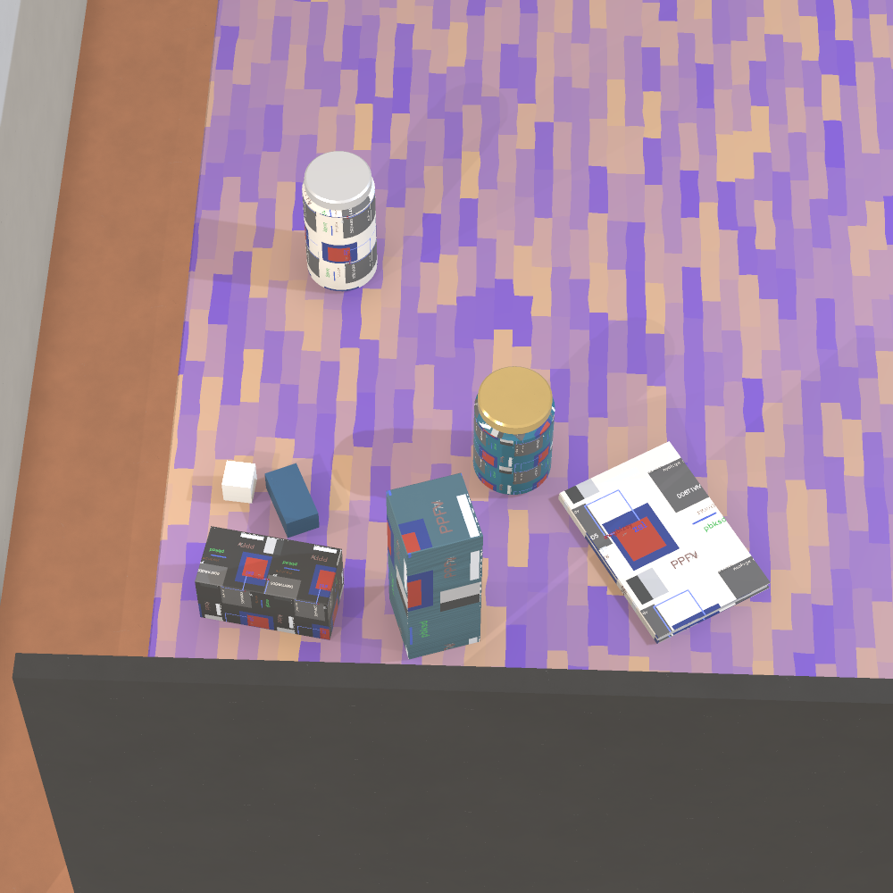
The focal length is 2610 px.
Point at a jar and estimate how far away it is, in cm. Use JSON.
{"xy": [339, 221], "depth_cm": 264.8}
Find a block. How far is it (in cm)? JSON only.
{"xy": [292, 500], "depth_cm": 258.1}
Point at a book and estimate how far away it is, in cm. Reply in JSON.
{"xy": [663, 541], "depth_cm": 257.5}
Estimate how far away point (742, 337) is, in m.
2.725
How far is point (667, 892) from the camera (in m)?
2.122
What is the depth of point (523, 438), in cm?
252.8
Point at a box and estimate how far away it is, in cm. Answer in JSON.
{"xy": [434, 565], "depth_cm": 237.9}
